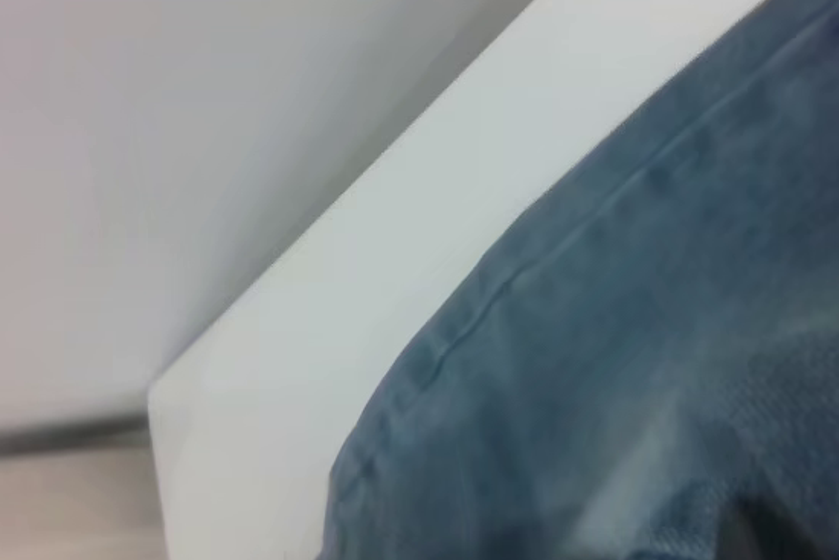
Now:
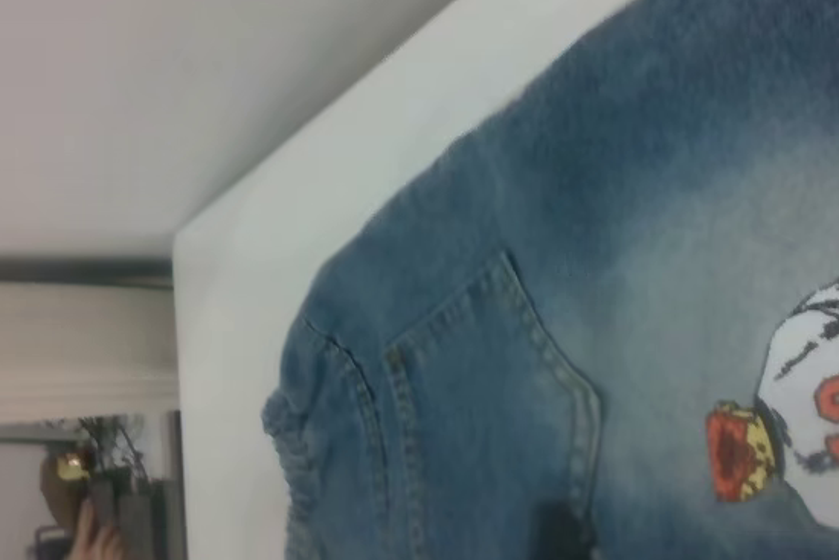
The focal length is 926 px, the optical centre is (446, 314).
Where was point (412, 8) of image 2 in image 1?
[344, 164]
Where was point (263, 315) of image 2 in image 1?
[242, 463]
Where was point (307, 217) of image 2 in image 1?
[273, 364]
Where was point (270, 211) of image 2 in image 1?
[238, 361]
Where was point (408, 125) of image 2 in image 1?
[354, 271]
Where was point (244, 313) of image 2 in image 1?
[224, 463]
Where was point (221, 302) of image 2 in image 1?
[201, 455]
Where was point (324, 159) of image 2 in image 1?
[282, 308]
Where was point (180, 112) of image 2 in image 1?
[140, 282]
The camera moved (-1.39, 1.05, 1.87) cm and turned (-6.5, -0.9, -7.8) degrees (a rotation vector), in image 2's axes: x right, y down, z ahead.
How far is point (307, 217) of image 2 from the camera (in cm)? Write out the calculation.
In image 1: (273, 364)
Lens distortion: small
Without the rotation = (273, 364) rotated by (6.5, 0.9, 7.8) degrees = (290, 236)
Parallax in y = 236 − 217 = 19 px
Pixels from centre = 236 − 314 = -78 px
Depth = (focal length × move down − pixels from centre × move ahead) ÷ parallax = (926 × 1.05 − (-78) × 1.87) ÷ 19 = (972.3 − (-145.86)) ÷ 19 = 1118.16 ÷ 19 = 58.9 cm
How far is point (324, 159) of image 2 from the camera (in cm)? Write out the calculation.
In image 1: (282, 308)
Lens distortion: small
Without the rotation = (282, 308) rotated by (6.5, 0.9, 7.8) degrees = (305, 181)
Parallax in y = 181 − 159 = 22 px
Pixels from centre = 181 − 314 = -133 px
Depth = (focal length × move down − pixels from centre × move ahead) ÷ parallax = (926 × 1.05 − (-133) × 1.87) ÷ 22 = (972.3 − (-248.71)) ÷ 22 = 1221.01 ÷ 22 = 55.5 cm
